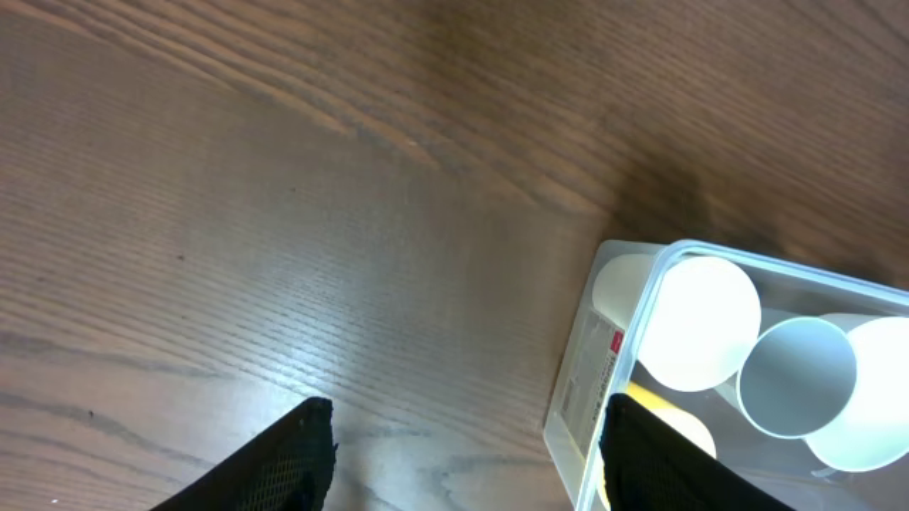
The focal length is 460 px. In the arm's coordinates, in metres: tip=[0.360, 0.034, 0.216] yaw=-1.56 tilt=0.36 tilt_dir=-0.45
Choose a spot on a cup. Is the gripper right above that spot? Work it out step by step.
Cup: pixel (859, 442)
Going straight down, the gripper lands at: (402, 259)
Error right in the image ≈ 0.330 m
Error up in the image ≈ -0.130 m
Image right, in the arm's axes = (cos(yaw), sin(yaw)) = (cos(-1.56), sin(-1.56)) = (0.011, -1.000)
Image up, in the arm's axes = (-sin(yaw), cos(yaw)) = (1.000, 0.011)
Move = error right * image right + error up * image up = 0.330 * (0.011, -1.000) + (-0.130) * (1.000, 0.011) = (-0.126, -0.331) m
Goal = tip + move = (0.360, 0.034) + (-0.126, -0.331) = (0.234, -0.297) m
Length of the move = sqrt((-0.126)^2 + (-0.331)^2) = 0.354 m
Lined up (within 0.02 m)? 0.354 >= 0.02, so no
